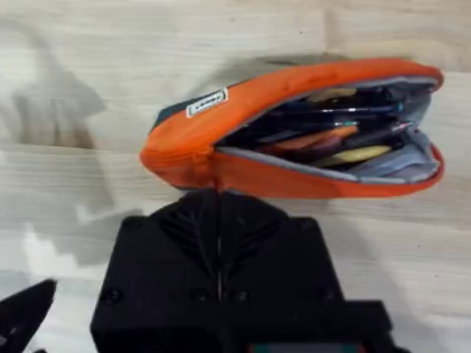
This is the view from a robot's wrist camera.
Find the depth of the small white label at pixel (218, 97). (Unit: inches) 11.3 in
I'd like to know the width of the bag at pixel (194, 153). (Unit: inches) 3.7 in
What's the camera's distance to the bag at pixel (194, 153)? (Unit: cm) 24.1 cm
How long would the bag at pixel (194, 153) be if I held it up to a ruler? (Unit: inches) 8.2 in
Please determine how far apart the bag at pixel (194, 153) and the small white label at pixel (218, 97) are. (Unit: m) 0.067 m
